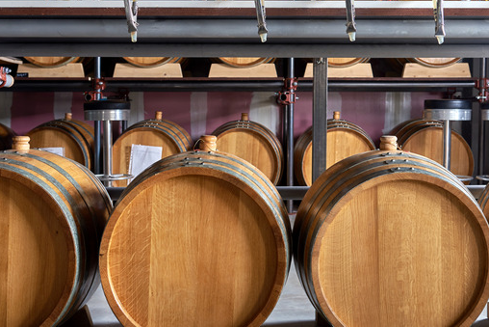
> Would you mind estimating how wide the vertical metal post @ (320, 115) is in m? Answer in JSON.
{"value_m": 0.05}
